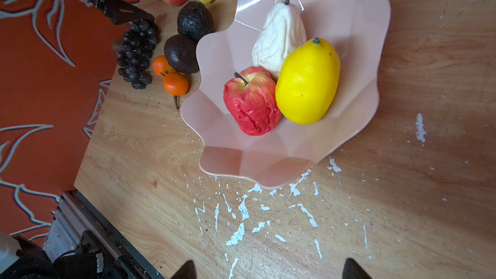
What's the actual width across the big yellow lemon?
A: 7.6 inches
B: 2.2 inches
C: 4.1 inches
Answer:
B: 2.2 inches
camera to the shallow pink scalloped fruit bowl distance pls
A: 4.4 inches
B: 9.1 inches
C: 39.0 inches
D: 18.8 inches
Answer:
B: 9.1 inches
How far is the big yellow lemon at [306, 83] away from the red apple at [251, 104]?
A: 2.6 inches
B: 1.3 inches
Answer:
A: 2.6 inches
For the log: distance between the shallow pink scalloped fruit bowl at [269, 162] and the white pear at [278, 43]?
A: 4.8 inches
B: 8.5 inches
Answer:
A: 4.8 inches
